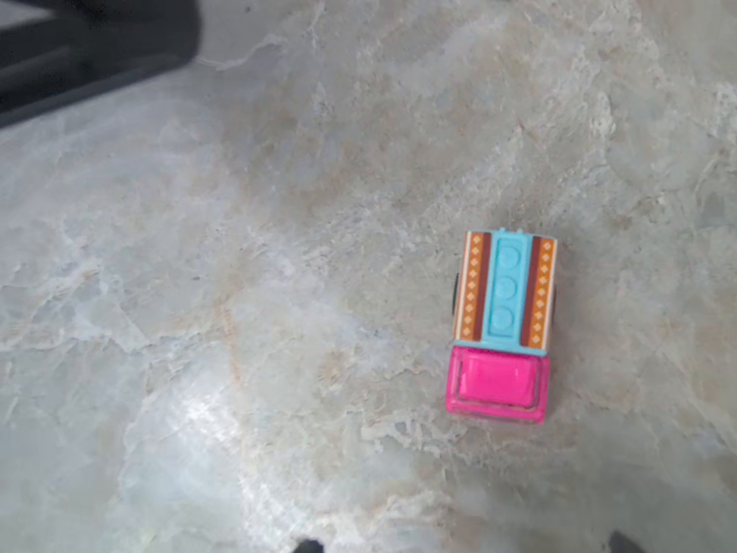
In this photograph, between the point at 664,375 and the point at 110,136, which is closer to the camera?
the point at 664,375

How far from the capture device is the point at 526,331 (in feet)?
0.409

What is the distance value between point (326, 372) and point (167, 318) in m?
0.058

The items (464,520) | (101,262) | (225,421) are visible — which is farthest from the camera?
(101,262)

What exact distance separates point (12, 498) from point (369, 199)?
0.482ft

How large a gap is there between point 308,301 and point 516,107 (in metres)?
0.094

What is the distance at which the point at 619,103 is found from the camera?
160 millimetres

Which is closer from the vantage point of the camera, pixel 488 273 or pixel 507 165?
pixel 488 273

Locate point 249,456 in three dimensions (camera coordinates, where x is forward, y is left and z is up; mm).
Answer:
(172, 36, -53)

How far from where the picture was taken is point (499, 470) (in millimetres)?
151

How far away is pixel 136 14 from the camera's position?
0.073 m

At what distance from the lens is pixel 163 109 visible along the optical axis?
8.04 inches

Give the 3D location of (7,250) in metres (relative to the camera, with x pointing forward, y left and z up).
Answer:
(0.210, 0.124, 0.009)

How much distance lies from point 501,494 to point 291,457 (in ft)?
0.218

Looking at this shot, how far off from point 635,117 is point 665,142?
13 millimetres

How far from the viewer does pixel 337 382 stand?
6.66 inches

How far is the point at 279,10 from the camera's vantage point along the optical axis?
200mm

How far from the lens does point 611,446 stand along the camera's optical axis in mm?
143

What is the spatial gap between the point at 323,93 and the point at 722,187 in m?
0.140

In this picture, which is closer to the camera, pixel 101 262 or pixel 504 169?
pixel 504 169

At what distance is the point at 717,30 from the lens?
155 millimetres

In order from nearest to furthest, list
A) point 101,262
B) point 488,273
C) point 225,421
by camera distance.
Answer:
1. point 488,273
2. point 225,421
3. point 101,262

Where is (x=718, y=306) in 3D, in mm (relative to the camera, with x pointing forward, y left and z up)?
(141, -109, -9)
